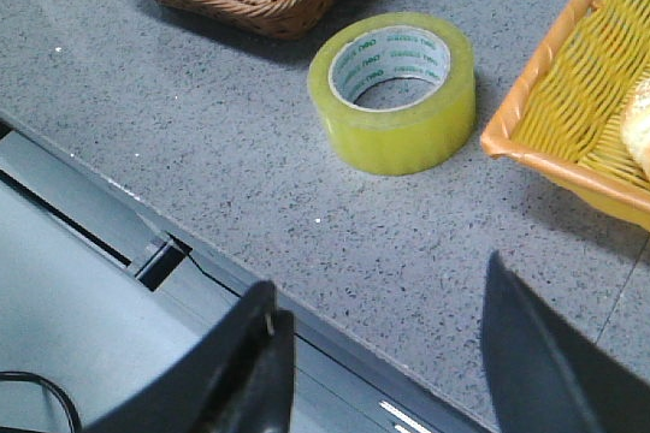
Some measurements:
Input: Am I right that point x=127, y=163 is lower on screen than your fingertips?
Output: No.
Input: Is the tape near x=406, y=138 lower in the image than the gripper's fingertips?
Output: No.
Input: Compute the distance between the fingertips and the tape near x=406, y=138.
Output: Estimated at 25.5 centimeters.
